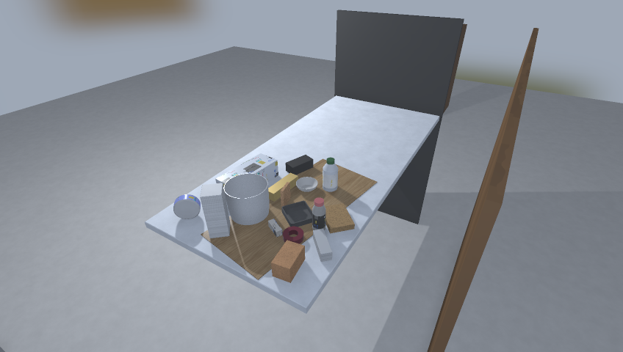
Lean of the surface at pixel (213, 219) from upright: 0°
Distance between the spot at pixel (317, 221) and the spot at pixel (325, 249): 0.108 m
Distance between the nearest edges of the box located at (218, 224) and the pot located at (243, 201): 0.008 m
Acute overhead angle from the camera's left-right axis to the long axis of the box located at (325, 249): 77°
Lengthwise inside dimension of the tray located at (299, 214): 0.092 m
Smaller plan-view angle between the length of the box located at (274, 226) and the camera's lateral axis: 59°
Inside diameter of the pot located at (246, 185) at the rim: 0.140 m
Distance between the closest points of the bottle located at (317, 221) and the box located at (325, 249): 0.018 m
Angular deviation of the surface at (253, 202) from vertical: 1°
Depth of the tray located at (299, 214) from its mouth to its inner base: 0.016 m
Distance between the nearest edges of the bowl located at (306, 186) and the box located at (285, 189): 0.042 m
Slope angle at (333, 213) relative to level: 0°
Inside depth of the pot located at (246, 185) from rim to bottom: 0.113 m
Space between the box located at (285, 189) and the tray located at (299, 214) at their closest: 0.013 m
